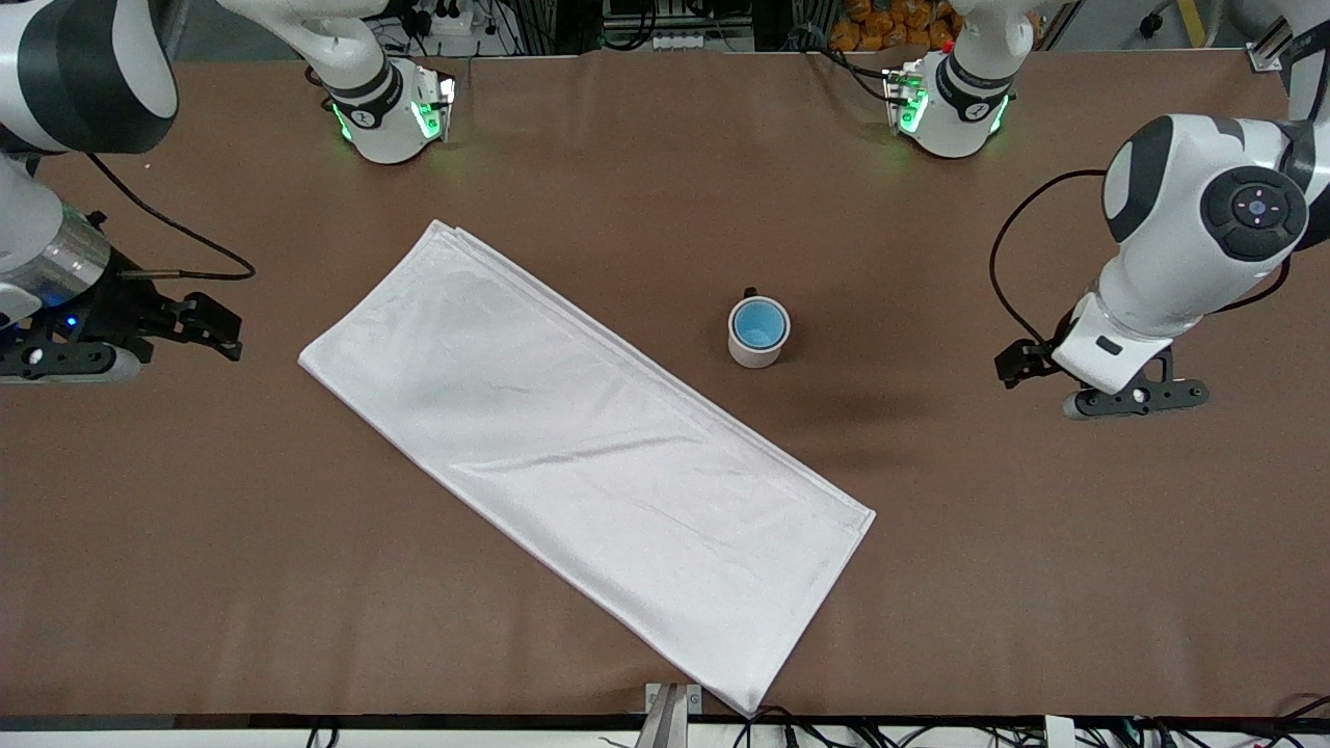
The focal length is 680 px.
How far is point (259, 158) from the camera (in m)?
1.28
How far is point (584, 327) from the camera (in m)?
1.14
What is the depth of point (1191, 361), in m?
1.11
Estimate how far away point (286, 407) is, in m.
1.11
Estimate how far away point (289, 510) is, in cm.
106.1
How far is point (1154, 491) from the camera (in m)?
1.04
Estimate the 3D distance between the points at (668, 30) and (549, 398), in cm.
156.9
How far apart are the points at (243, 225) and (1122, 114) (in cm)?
163.6
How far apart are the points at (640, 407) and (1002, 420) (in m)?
0.57
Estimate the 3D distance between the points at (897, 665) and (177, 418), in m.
1.18
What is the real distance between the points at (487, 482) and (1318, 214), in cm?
98.8
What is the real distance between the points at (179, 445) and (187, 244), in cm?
38.0
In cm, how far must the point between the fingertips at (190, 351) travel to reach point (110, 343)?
7.1
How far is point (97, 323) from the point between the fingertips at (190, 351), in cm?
14.2
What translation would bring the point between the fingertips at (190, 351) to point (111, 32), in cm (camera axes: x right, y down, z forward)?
11.8, -21.0, -24.8
